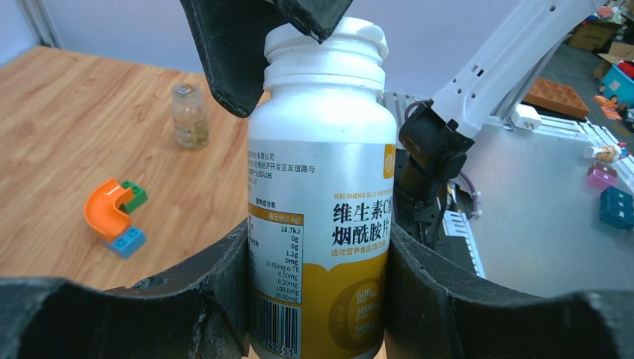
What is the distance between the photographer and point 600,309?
0.036m

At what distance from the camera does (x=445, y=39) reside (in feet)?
2.144

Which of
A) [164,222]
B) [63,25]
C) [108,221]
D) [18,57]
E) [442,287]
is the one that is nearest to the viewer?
[442,287]

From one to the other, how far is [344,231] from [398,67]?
2.246 feet

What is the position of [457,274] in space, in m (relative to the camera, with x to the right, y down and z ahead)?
(0.035, 0.024, 0.083)

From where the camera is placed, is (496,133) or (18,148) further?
(496,133)

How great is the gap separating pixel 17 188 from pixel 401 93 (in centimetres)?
70.1

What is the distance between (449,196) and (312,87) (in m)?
0.494

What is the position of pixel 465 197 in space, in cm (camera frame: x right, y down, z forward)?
(23.8, 2.4, 53.9)

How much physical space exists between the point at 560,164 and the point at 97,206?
0.800 metres

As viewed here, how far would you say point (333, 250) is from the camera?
9.3cm

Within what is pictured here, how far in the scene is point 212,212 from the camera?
1.447 feet

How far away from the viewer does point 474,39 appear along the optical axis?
0.648m

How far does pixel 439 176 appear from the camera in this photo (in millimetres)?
430

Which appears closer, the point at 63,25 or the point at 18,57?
the point at 18,57

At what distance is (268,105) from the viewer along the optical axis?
3.85 inches

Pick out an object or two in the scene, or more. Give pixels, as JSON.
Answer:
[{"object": "small glass jar", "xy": [188, 116]}]

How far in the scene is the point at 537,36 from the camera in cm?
34.3
